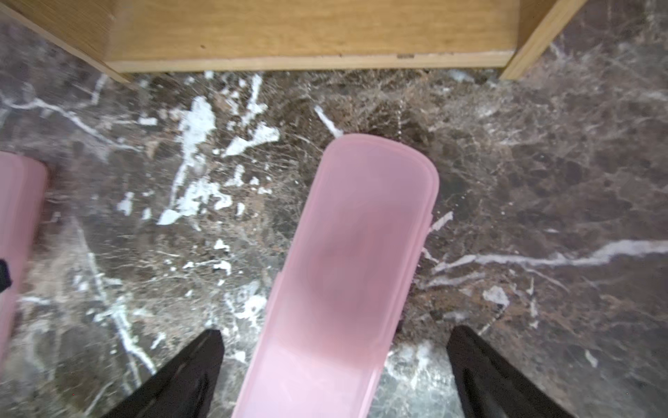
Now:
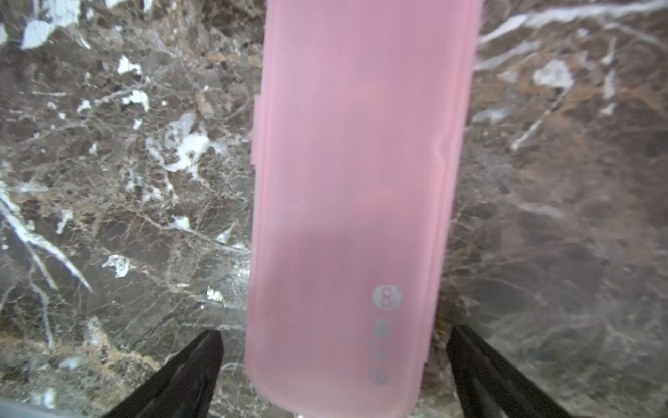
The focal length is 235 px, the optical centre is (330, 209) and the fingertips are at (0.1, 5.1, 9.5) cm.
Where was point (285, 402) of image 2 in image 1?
out of view
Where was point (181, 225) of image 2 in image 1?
[239, 357]
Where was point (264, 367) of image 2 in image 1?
out of view
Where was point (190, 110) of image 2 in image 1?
[257, 279]
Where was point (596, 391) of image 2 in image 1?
out of view
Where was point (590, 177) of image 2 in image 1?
[528, 371]
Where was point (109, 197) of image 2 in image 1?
[193, 328]
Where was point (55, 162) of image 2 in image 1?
[161, 298]
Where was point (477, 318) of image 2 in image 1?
out of view
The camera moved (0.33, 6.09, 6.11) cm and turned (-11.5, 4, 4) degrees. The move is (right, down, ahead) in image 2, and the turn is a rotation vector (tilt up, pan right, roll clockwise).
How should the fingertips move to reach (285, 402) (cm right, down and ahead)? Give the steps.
Same point in image 1: out of view, so can't triangulate
Depth ~ 11.2 cm
Right of the camera ~ -2.2 cm
Down from the camera ~ 8.6 cm
Offset = (right, down, depth) - fingertips = (-2.2, 8.6, 11.2) - (0.1, 5.1, 9.5) = (-2.3, 3.5, 1.7) cm
Would the fingertips close on that exact spot? no
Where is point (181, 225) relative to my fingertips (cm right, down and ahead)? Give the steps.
Same point in image 1: (239, 357)
Lens distortion: small, but non-square pixels can throw off triangulation
Depth ~ 11.8 cm
Right of the camera = (x - centre x) * depth / focal length = (181 - 330) * 11.8 / 235 = -7.5 cm
Down from the camera = (y - centre y) * depth / focal length = (225 - 209) * 11.8 / 235 = 0.8 cm
Offset = (right, down, depth) - fingertips = (-7.5, 0.8, 11.8) - (0.1, 5.1, 9.5) = (-7.6, -4.3, 2.3) cm
Would the fingertips close on that exact spot? no
